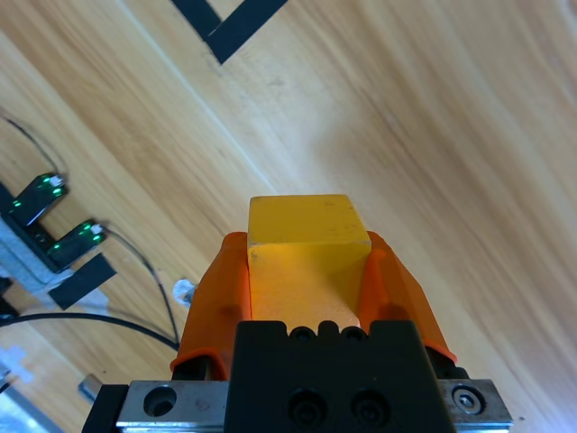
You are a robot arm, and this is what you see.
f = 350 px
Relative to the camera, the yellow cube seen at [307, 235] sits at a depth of 4.9 inches.
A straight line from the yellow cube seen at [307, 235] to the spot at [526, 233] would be 8.6 inches long.
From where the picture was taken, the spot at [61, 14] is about 10.2 inches away.
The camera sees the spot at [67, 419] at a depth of 16.9 inches.
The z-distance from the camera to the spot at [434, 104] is 9.4 inches.
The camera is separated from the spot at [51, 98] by 11.2 inches.
